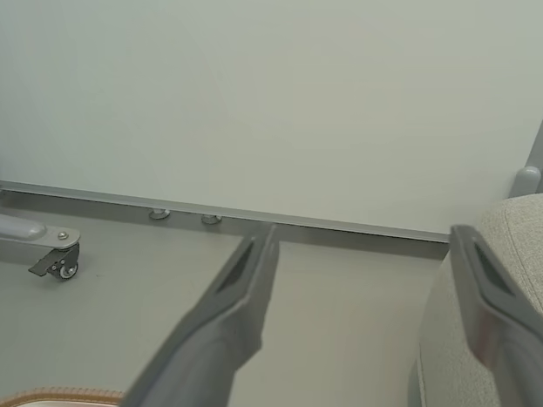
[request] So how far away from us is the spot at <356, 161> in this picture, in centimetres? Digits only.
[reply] 70.0
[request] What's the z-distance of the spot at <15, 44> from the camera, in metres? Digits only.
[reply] 0.713
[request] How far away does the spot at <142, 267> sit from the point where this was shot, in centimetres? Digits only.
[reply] 79.9
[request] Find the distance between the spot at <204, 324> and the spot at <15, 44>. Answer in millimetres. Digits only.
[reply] 781
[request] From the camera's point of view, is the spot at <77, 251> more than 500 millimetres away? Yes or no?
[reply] yes
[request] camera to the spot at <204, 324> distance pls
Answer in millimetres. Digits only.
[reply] 82
